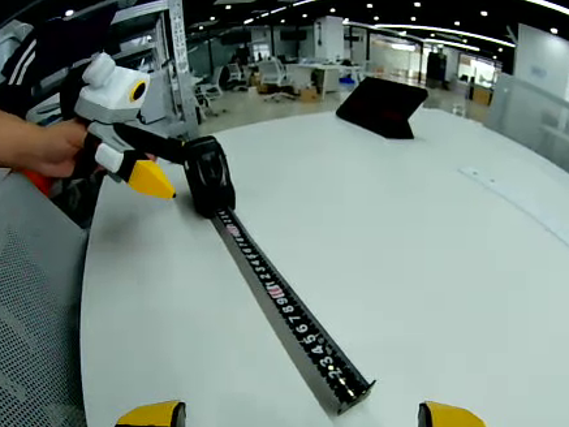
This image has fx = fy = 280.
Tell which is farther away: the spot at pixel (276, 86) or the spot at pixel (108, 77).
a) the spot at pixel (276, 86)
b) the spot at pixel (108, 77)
a
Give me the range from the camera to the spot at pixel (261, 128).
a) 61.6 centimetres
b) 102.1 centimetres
a
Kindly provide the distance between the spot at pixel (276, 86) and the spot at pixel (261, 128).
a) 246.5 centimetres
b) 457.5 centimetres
b
